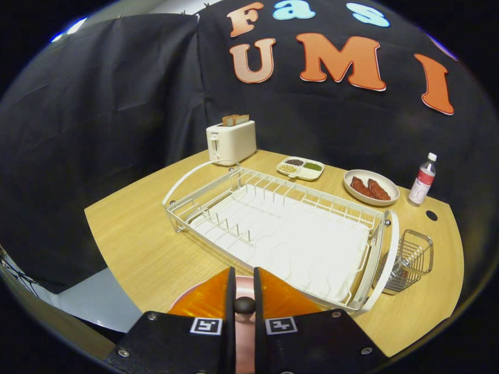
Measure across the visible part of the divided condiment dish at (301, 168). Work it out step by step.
True size ~ 15.9 cm
Opposite edges: (277, 164), (322, 173)
Size in pixels = sqrt((322 - 277)**2 + (173 - 164)**2) = 46 px
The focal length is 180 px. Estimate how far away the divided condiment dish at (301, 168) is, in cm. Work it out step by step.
Depth = focal length * true size / size in pixels = 180 * 15.9 / 46 = 62.2 cm
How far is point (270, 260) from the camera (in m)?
0.30
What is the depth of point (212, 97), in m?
0.95
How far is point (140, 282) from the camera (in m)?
0.26
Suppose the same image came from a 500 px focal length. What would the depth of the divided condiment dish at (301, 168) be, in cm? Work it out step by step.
Depth = focal length * true size / size in pixels = 500 * 15.9 / 46 = 172.8 cm
